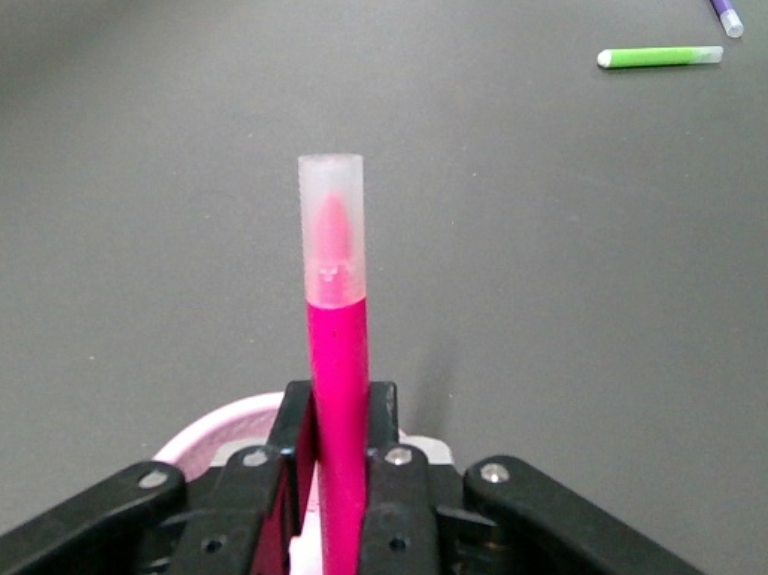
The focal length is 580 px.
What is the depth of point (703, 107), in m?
0.49
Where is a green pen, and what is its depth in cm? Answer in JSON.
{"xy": [709, 54], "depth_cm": 54.0}
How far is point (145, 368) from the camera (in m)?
0.27
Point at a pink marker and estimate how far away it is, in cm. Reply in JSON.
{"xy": [331, 178], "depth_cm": 13.2}
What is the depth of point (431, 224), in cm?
36.0
